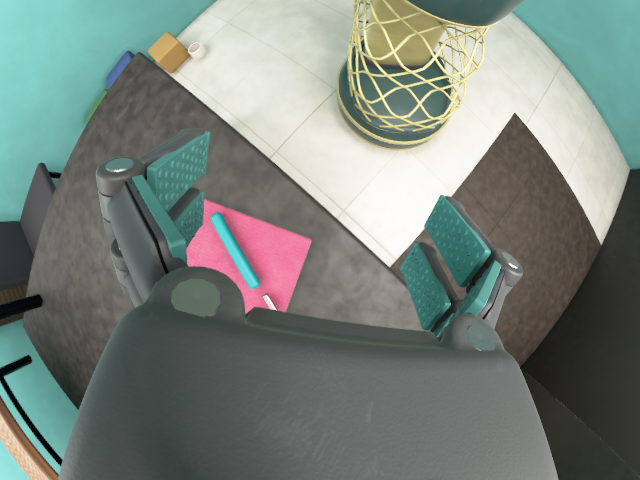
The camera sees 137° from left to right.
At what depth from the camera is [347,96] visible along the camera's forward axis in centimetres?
103.5

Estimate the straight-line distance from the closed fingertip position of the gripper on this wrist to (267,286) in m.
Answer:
0.451

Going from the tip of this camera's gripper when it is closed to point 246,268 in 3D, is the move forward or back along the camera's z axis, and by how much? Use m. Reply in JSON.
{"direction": "forward", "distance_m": 0.397}

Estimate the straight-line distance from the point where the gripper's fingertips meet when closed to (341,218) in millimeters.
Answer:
1155

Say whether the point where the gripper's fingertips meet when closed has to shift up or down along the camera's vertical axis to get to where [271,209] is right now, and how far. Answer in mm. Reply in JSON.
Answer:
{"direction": "up", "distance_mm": 47}

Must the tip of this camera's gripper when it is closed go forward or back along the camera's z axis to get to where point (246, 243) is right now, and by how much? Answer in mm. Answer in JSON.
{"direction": "forward", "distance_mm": 418}

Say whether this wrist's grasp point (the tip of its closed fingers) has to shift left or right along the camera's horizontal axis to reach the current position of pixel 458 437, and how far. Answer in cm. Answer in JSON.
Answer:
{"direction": "right", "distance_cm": 2.1}

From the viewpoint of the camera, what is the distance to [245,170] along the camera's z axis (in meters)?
0.546

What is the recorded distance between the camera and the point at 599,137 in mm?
1093

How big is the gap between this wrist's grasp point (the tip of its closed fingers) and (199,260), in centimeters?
51.0

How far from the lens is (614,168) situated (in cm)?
109.5

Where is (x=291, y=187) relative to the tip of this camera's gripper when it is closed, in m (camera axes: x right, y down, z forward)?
(-0.058, -0.092, 0.414)

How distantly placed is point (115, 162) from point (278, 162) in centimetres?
127.5

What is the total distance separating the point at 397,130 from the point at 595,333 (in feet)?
5.205

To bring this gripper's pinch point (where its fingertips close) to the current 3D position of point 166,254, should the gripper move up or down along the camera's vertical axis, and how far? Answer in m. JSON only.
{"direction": "down", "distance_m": 0.019}

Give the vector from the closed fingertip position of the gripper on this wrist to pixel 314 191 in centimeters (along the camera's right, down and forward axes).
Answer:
(-2.6, -21.7, 114.6)

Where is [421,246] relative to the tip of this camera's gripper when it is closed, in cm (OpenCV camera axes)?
(5.5, 1.9, 0.8)

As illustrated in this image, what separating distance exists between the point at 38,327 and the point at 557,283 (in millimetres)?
2783

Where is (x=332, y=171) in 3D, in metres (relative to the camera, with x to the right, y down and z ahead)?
(0.060, -0.330, 1.262)

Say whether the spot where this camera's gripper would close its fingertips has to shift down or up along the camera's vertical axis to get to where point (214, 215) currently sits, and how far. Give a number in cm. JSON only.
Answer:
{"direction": "up", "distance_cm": 3.5}
